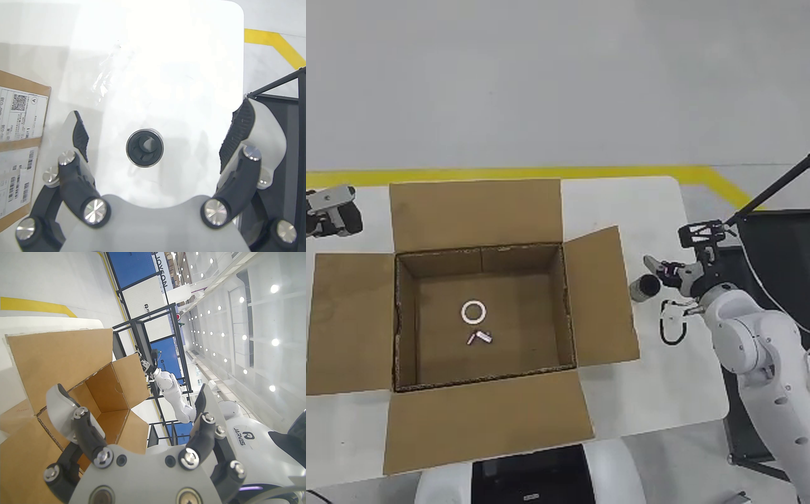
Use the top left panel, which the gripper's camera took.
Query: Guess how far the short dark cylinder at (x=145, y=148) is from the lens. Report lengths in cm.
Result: 23 cm.
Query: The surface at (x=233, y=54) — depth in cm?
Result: 27 cm.
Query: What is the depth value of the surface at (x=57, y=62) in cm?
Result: 30 cm.
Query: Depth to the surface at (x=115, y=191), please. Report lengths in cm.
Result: 30 cm.
